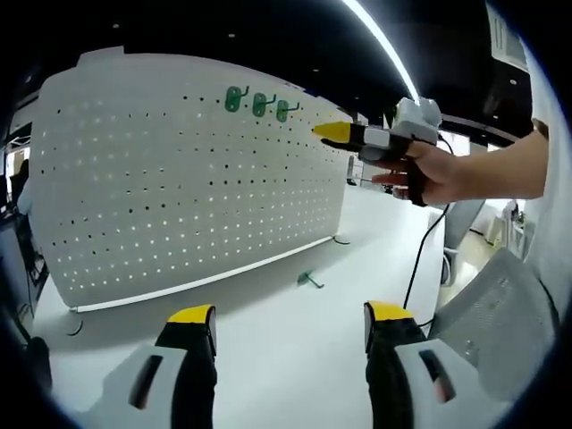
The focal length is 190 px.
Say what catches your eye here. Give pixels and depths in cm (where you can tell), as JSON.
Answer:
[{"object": "loose green hook", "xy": [309, 281], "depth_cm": 36.2}, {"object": "white counter", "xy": [268, 357], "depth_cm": 19.0}, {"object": "pegboard", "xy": [179, 197], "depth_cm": 24.2}, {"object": "black cable", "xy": [417, 259]}]

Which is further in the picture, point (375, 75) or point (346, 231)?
point (375, 75)

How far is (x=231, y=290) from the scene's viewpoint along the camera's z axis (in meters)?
0.310

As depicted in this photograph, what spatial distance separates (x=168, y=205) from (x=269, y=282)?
0.226 meters

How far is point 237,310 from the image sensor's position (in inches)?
10.45

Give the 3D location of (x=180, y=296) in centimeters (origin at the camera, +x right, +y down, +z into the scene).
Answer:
(-18.5, 13.3, 26.8)

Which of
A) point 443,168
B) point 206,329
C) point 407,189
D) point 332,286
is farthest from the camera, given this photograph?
point 332,286

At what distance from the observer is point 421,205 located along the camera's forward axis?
247 millimetres

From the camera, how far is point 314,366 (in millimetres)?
180

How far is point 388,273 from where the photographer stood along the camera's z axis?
39.7 centimetres

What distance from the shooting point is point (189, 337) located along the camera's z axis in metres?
0.068

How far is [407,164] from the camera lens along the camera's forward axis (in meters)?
0.246

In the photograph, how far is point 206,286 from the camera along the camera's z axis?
307 mm

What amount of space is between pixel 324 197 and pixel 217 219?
0.951 feet

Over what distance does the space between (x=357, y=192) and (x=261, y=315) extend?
5.035 ft

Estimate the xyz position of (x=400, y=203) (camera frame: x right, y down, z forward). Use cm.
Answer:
(92.1, -12.6, 135.6)

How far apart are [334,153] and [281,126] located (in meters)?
0.193

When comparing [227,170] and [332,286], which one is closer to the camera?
[227,170]
